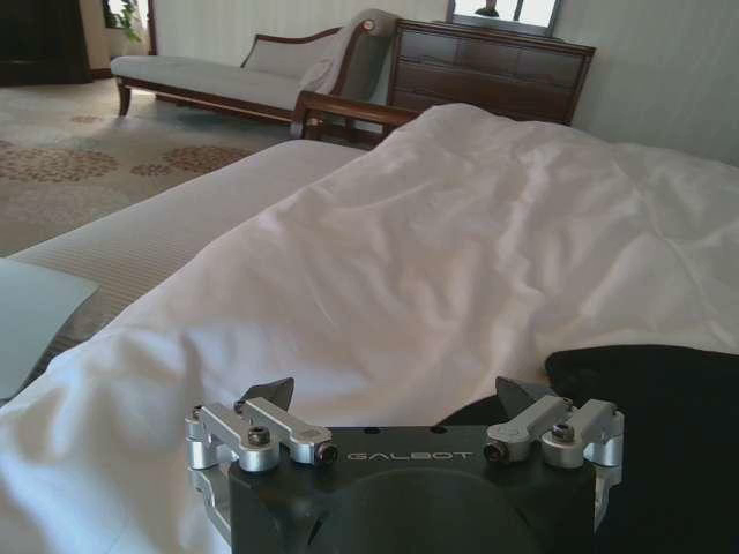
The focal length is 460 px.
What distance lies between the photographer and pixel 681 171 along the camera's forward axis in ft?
3.351

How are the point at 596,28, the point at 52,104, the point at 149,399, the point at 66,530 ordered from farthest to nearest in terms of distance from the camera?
1. the point at 52,104
2. the point at 596,28
3. the point at 149,399
4. the point at 66,530

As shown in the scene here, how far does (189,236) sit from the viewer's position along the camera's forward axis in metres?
0.818

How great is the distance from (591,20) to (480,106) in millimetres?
889

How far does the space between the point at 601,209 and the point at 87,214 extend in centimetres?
188.0

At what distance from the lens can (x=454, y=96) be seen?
278.2 centimetres

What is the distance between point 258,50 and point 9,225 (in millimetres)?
2296

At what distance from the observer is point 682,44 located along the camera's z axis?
2.729m

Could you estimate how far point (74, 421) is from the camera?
207 millimetres

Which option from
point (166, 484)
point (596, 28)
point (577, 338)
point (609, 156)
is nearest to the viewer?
point (166, 484)

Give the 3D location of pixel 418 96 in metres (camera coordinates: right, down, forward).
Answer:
(0.291, -1.170, 2.841)

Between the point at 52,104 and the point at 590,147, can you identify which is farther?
the point at 52,104

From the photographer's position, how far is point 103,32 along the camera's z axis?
4.073 metres

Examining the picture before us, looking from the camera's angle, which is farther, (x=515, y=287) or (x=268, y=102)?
(x=268, y=102)

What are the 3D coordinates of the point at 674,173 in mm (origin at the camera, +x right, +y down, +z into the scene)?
(660, -239, 985)

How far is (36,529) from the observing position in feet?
0.587

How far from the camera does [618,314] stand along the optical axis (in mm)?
420

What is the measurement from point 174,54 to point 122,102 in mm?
738

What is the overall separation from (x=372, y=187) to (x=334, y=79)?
2369 millimetres

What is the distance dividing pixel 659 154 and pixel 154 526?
1402 mm

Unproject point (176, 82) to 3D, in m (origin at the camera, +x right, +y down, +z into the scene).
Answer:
(-1.284, -1.318, 2.964)

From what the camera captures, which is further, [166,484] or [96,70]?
[96,70]

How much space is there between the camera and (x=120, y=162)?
93.50 inches
